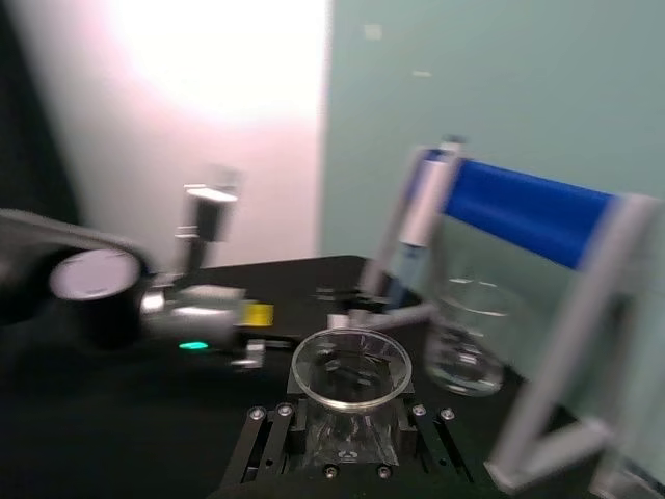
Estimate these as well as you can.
Report the depth value at the surface at <256, 190>. Give it in cm. Number only. Answer: 106.7
Does the surface at <578, 395> appear closer to the camera than the surface at <390, 47> in this picture? True or false? Answer: True
Identify whichever of the surface at <435, 194> and the surface at <193, 255> lies farther from the camera. Answer: surface at <435, 194>
How far from the camera would you say the surface at <96, 329> is in cm? Number only. Answer: 34.6
In this photo, does the surface at <592, 171> lie less than 20 cm from the point the shot was taken from? True or false? Answer: False
What's the spatial distance between the surface at <390, 47> and the surface at <193, 255> in cm? Number only. Answer: 63.0
